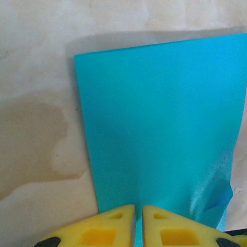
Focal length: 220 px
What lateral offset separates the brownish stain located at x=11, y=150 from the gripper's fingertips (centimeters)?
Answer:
left 3.3 centimeters
